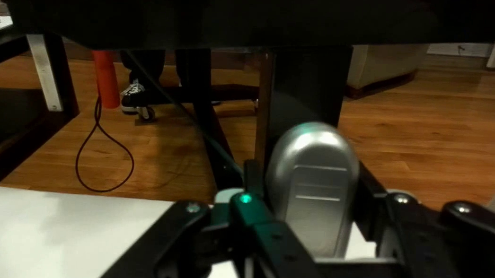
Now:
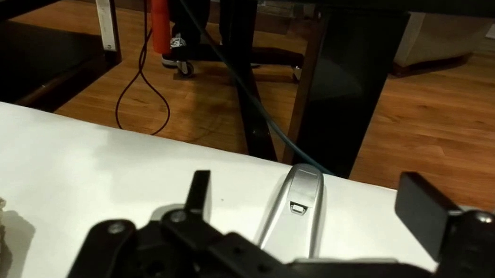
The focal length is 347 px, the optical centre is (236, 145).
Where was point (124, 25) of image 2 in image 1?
[79, 76]
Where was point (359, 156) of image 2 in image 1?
hidden
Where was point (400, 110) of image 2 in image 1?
[361, 130]
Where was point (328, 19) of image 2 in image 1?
[275, 58]
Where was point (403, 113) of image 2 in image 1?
[365, 133]
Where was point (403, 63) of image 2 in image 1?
[357, 85]
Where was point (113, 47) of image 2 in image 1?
[58, 108]
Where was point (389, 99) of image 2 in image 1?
[349, 121]
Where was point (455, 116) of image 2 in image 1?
[412, 130]
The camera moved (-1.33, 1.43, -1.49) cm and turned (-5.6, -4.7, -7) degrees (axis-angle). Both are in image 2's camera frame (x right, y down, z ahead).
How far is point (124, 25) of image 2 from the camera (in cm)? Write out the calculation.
Match in image 1: (79, 76)
Lens distortion: small
Corrected for the turn = (79, 76) rotated by (5.6, 4.7, 7) degrees = (120, 26)
Shift in x = 120 - 124 = -4 px, too small to triangulate
Depth ~ 205.4 cm
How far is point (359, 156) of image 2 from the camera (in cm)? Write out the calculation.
Match in image 1: hidden, so can't triangulate
Depth ~ 123.2 cm
